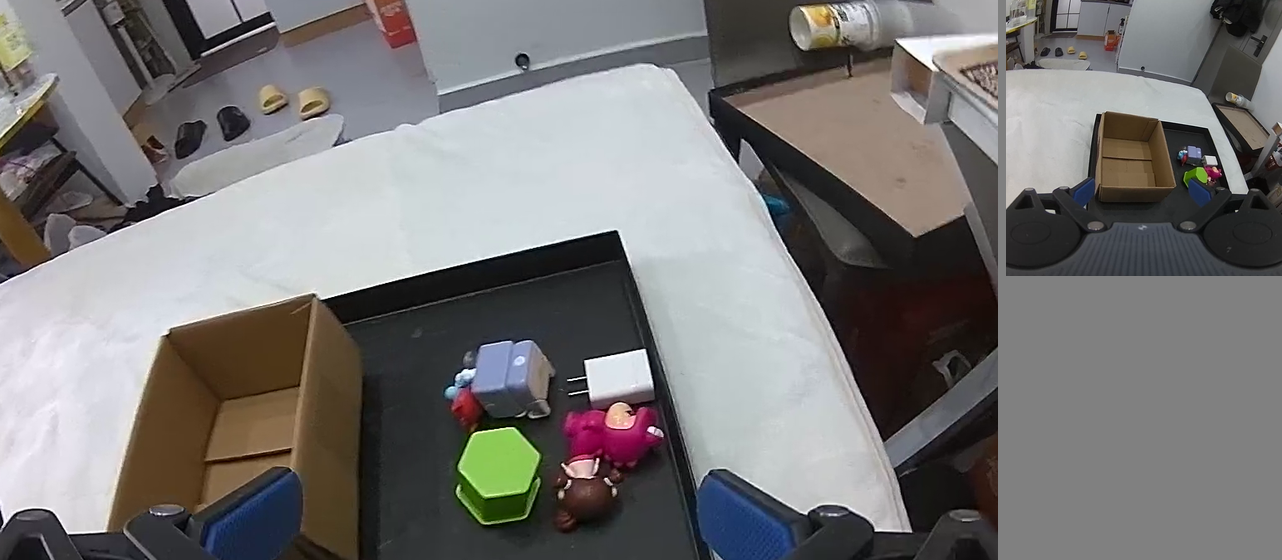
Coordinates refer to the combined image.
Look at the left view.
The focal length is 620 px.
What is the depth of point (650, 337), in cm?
44.5
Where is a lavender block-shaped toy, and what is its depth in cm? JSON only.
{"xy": [507, 380], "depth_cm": 43.0}
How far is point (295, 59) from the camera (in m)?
2.51
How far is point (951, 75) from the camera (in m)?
0.24
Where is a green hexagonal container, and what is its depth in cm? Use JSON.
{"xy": [498, 476], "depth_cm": 37.3}
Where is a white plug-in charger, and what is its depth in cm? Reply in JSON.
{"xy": [619, 380], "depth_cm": 43.5}
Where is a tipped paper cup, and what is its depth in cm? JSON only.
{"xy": [835, 23], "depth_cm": 67.3}
